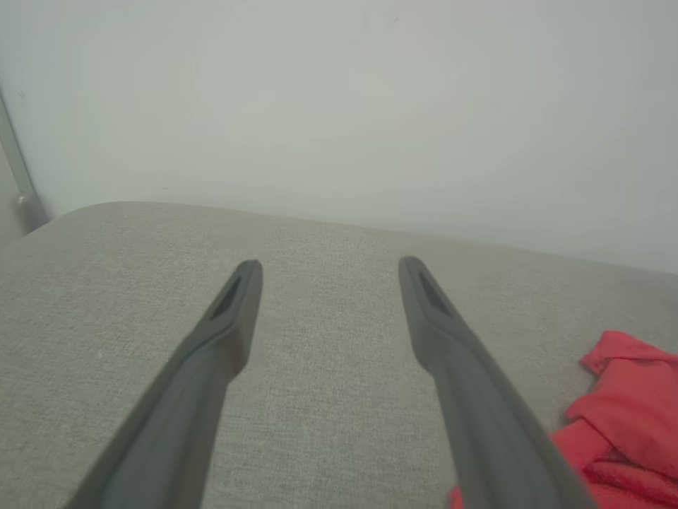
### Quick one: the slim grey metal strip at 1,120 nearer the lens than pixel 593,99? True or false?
False

